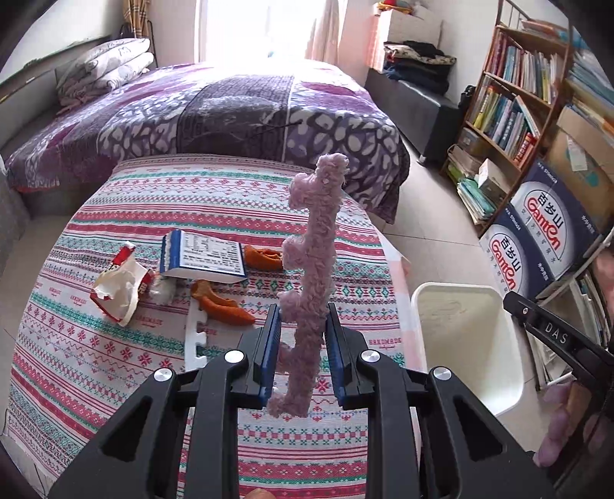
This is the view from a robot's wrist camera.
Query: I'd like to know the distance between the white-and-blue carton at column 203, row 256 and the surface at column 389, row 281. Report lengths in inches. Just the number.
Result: 9.4
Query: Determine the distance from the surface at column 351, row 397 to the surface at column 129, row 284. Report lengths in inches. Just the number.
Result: 10.2
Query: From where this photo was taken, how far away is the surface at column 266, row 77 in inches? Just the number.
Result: 26.2
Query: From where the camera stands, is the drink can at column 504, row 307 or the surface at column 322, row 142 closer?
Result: Not in frame
